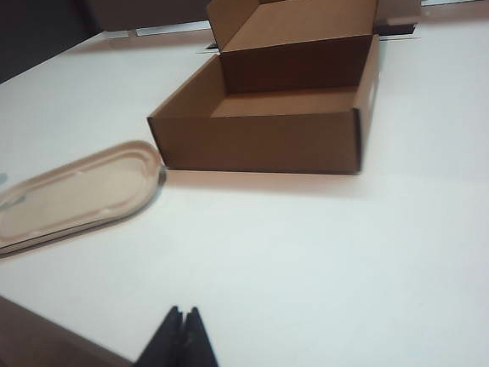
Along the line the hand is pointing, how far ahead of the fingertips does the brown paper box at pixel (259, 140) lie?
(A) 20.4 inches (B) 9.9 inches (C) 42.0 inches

(B)

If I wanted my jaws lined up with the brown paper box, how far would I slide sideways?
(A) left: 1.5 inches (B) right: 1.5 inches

(B)

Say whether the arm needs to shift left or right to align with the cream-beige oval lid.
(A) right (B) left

(B)

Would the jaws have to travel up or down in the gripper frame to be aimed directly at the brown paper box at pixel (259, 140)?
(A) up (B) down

(B)

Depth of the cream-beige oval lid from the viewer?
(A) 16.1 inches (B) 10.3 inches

(A)

